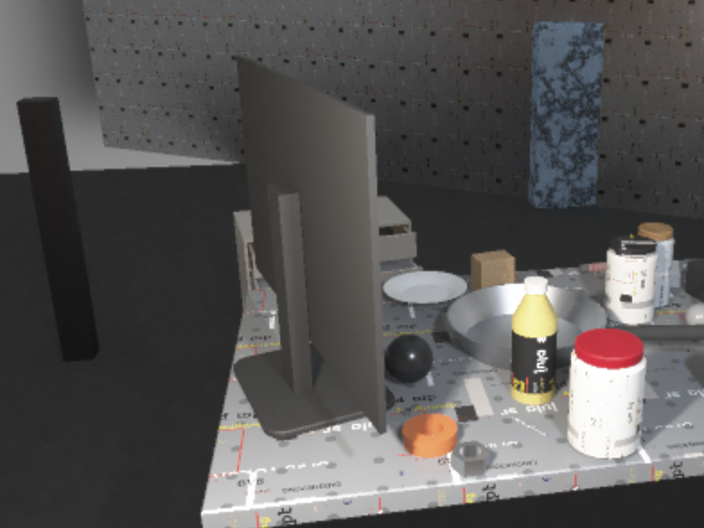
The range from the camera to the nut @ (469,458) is 90 centimetres.
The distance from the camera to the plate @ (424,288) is 141 centimetres.
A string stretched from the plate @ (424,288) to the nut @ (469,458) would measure 54 centimetres.
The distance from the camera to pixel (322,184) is 91 centimetres.
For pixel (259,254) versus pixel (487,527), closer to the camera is pixel (259,254).
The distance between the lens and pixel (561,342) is 119 centimetres.
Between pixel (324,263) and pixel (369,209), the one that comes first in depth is pixel (369,209).
